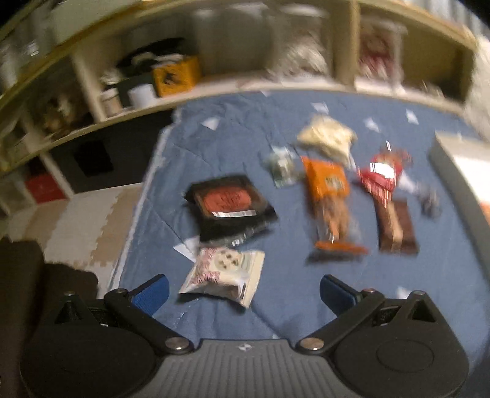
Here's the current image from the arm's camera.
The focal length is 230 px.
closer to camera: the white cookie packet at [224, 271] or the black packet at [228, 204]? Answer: The white cookie packet.
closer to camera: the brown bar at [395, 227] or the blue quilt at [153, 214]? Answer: The brown bar.
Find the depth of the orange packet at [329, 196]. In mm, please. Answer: Approximately 236mm.
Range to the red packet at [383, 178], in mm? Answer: Approximately 258mm.
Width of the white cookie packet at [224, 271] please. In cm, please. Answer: Approximately 6.1cm.
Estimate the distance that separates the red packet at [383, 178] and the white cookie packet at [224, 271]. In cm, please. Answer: Approximately 23.4cm.
